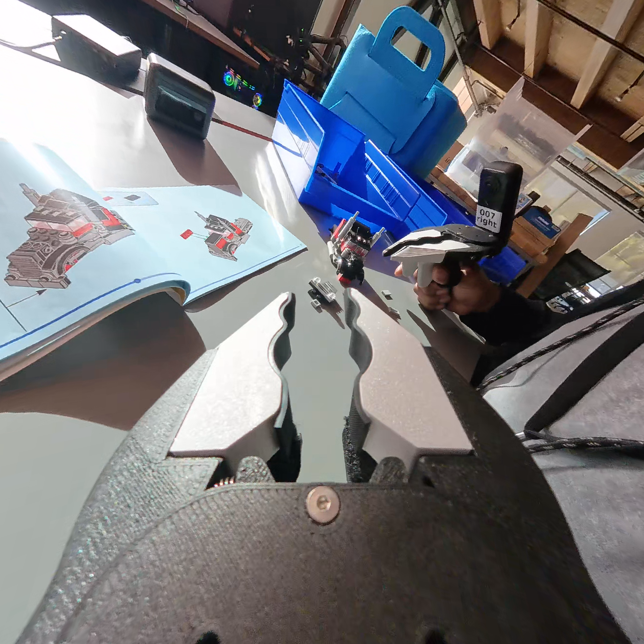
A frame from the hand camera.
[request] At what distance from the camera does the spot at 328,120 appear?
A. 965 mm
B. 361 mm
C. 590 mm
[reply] C
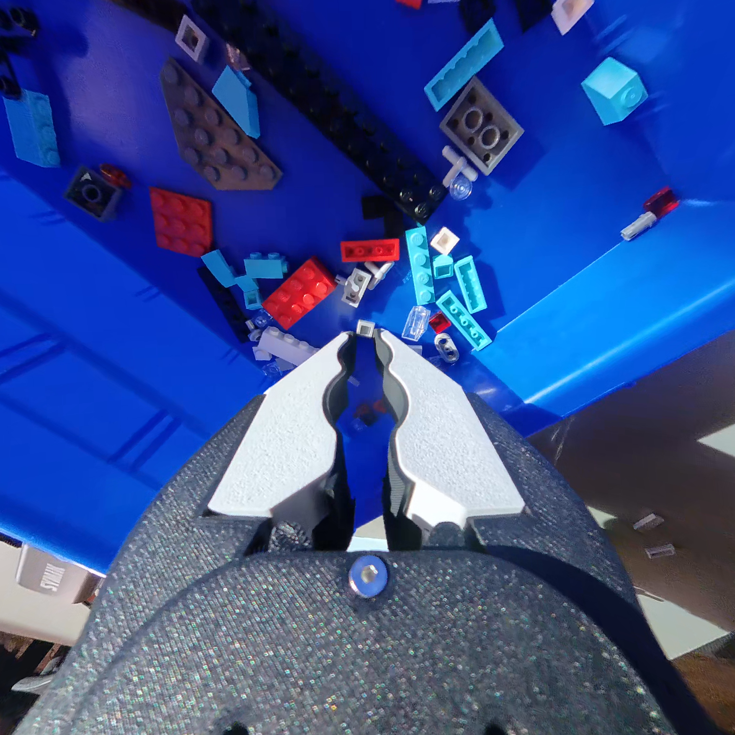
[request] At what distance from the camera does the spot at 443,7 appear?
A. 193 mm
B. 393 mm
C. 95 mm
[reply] C
